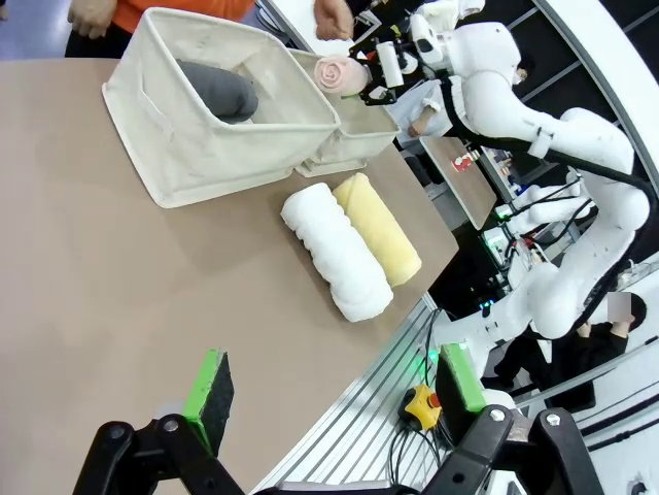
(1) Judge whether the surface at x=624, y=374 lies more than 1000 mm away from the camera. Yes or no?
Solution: yes
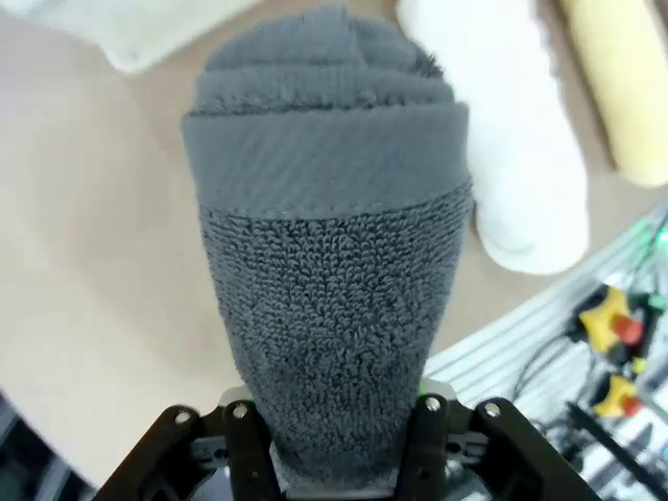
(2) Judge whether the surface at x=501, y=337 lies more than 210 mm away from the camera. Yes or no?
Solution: yes
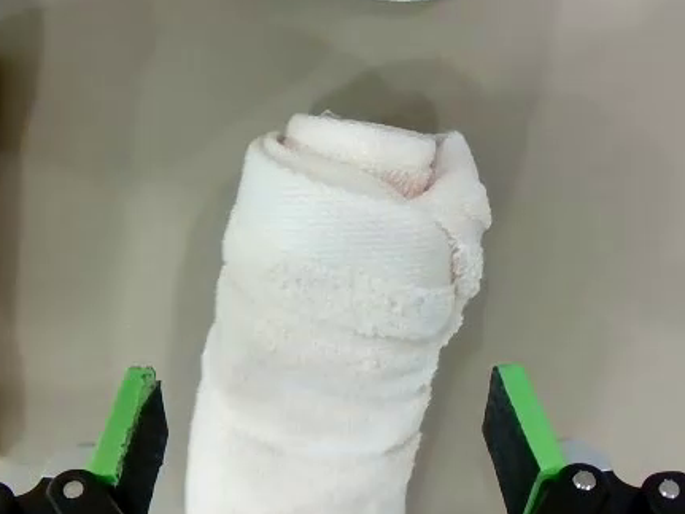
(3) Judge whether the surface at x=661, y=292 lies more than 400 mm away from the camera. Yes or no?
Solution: no
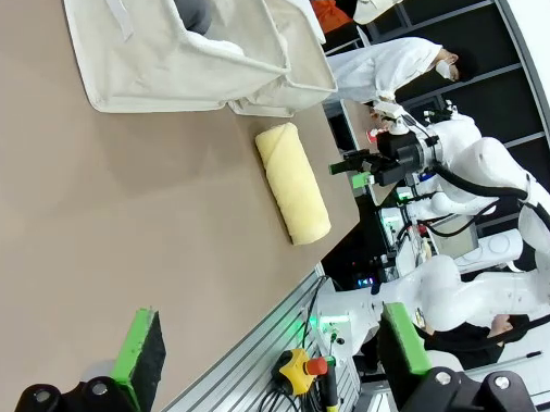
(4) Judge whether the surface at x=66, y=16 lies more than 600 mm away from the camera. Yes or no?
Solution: no
